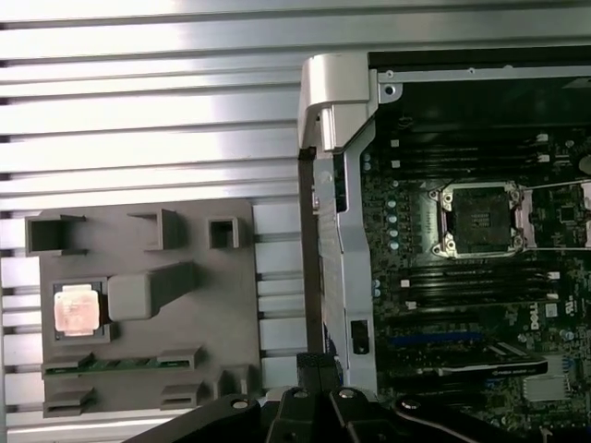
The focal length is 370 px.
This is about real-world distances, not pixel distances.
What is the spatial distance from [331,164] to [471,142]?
0.697 feet

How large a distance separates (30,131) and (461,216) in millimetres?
453

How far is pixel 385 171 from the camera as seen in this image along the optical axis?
1.180ft

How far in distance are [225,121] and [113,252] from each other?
17.8 centimetres

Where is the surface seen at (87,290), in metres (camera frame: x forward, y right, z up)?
(0.356, -0.202, -0.064)

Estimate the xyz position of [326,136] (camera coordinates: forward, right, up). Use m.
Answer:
(0.224, 0.020, 0.054)

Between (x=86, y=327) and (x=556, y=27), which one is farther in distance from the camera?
(x=556, y=27)

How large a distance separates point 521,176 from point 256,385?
1.122 ft

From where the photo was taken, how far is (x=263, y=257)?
38.1 centimetres

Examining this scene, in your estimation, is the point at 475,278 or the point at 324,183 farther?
the point at 475,278

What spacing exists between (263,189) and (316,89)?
177 millimetres

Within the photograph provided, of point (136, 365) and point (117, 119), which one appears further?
point (117, 119)

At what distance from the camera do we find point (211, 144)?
15.11 inches

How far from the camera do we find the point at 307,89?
8.96 inches

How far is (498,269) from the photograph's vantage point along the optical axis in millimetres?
364

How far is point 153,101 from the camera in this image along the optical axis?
384mm

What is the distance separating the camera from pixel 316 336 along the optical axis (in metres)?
0.363

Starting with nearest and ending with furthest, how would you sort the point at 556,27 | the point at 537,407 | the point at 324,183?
the point at 324,183
the point at 537,407
the point at 556,27

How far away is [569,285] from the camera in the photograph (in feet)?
1.208

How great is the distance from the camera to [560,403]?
0.364m

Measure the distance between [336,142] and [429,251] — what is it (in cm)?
19.8

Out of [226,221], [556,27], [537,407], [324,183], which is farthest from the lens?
[556,27]

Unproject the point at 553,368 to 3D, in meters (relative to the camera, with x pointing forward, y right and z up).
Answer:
(0.359, 0.257, -0.142)
